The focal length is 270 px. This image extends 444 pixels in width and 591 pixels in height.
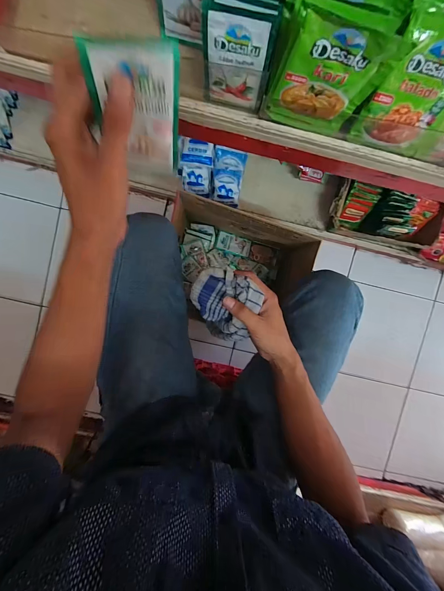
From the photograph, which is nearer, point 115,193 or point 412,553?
point 115,193

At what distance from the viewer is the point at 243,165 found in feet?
2.19

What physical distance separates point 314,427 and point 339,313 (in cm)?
19.1

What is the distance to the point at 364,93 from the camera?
0.847 ft

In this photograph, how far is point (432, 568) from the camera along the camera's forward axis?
2.447ft

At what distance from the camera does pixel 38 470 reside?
24.0cm

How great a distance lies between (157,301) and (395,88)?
39.5 cm

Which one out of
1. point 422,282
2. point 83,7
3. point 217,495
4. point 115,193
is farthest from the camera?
point 422,282

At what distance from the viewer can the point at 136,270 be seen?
42.1 cm

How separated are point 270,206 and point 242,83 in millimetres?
494

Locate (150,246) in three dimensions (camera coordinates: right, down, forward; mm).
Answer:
(-117, -80, 437)

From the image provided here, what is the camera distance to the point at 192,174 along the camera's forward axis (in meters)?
0.68

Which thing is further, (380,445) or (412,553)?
(380,445)

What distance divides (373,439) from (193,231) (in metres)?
0.93

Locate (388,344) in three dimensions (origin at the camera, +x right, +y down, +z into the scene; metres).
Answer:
(0.612, 0.178, 0.980)

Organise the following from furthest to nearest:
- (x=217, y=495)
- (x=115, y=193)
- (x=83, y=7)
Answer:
(x=83, y=7)
(x=217, y=495)
(x=115, y=193)

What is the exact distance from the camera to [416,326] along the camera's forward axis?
89.0 cm

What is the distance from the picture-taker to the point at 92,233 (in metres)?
0.23

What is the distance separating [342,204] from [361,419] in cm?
76.1

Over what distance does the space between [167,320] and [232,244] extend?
421 millimetres

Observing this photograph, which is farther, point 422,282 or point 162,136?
point 422,282

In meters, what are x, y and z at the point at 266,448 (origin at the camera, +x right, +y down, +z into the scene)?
(0.067, 0.230, 0.400)

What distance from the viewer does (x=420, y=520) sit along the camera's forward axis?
0.78 meters
